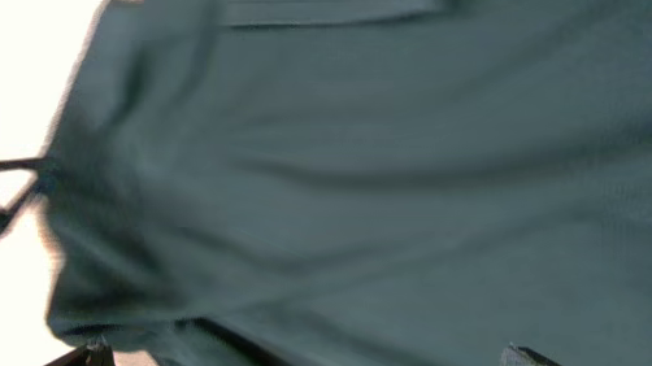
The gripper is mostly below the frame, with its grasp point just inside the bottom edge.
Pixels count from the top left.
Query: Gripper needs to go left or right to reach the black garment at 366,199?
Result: right
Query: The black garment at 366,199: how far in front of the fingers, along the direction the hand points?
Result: approx. 0.175 meters
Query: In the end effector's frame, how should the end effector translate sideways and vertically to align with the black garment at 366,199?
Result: 0.037 meters right and 0.034 meters down
